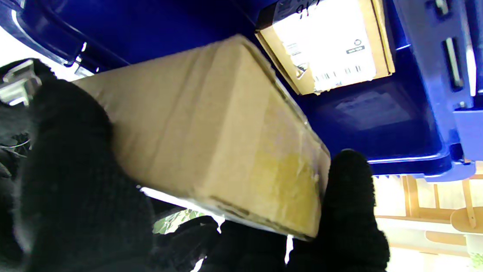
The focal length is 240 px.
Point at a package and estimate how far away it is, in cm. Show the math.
Position in the image: (323, 37)
Opposite edges: (267, 52), (386, 31)
Apparent size = √((386 - 267)² + (52 - 31)²) = 121 px
Actual size ≈ 11.2 cm
Depth = focal length × actual size / apparent size = 240 × 11.2 / 121 = 22.2 cm
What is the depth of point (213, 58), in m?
0.067
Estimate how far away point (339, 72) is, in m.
0.258
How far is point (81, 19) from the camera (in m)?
0.153
